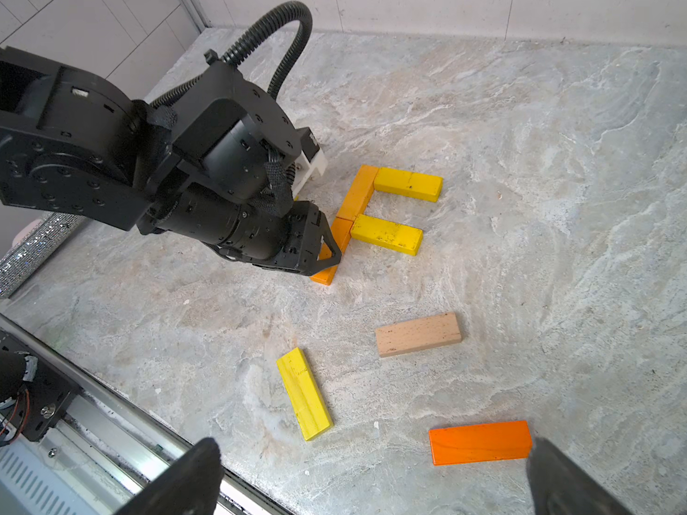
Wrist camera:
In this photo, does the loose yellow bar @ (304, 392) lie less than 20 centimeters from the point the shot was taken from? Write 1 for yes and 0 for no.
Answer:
0
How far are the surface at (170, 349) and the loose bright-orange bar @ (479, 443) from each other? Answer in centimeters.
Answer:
38.4 centimeters
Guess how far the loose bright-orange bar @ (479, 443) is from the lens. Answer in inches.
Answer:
10.7 inches
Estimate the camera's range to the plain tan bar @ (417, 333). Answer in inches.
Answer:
13.0 inches
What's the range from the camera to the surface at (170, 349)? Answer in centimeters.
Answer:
42.2 centimeters
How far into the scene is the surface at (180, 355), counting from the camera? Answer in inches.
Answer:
16.2 inches
